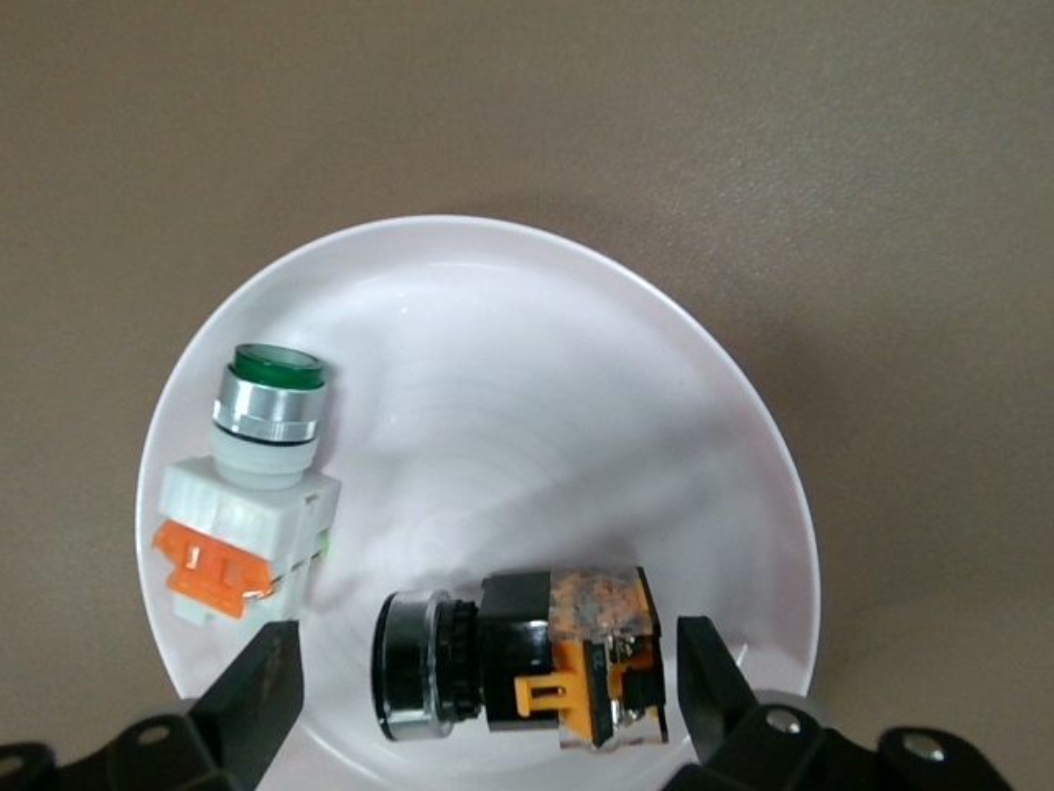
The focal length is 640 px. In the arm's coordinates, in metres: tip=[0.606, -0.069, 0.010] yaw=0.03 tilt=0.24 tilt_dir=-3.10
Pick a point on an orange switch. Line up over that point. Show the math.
Orange switch: pixel (519, 656)
Where the gripper would land: (488, 630)
Gap right in the image ≈ 0.012 m
Gap up in the image ≈ 0.002 m
Image right, in the arm's axes = (cos(yaw), sin(yaw)) = (cos(0.03), sin(0.03)) = (1.000, 0.030)
Image up, in the arm's axes = (-sin(yaw), cos(yaw)) = (-0.030, 1.000)
Move = gap right · image right + gap up · image up = 0.012 · (1.000, 0.030) + 0.002 · (-0.030, 1.000) = (0.012, 0.002) m
New position = tip + move = (0.606, -0.069) + (0.012, 0.002) = (0.618, -0.067) m
Distance to move = √(0.012² + 0.002²) = 0.012 m
Lined up already (within 0.02 m)? 0.012 < 0.02, so yes
